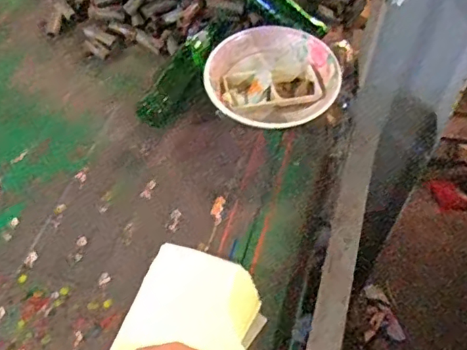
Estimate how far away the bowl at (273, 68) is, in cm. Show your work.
Edge pixels: (202, 77), (342, 77)
Real size ~ 21.7 cm
Apparent size = 342 - 202 = 140 px
Focal length ~ 520 px
Distance from the camera = focal length * real size / apparent size = 520 * 21.7 / 140 = 80.6 cm
